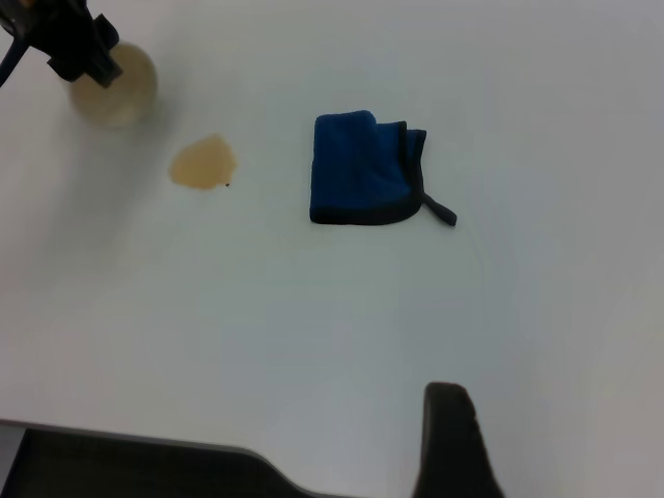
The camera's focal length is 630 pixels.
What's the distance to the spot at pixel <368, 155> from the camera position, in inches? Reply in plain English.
The camera is separated from the spot at pixel <368, 155> by 24 inches.
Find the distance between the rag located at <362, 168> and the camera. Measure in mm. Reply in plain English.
The rag located at <362, 168> has a depth from the camera of 591 millimeters.
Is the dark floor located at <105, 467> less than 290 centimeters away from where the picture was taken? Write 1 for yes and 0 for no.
1
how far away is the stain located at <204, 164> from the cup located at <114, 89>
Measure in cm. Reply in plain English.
The stain located at <204, 164> lies at a distance from the cup located at <114, 89> of about 11 centimeters.
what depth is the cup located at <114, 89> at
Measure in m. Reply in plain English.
In camera coordinates, the cup located at <114, 89> has a depth of 0.62 meters.
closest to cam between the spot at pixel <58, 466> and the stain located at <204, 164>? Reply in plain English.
Between the spot at pixel <58, 466> and the stain located at <204, 164>, the one that comes first in depth is the stain located at <204, 164>.
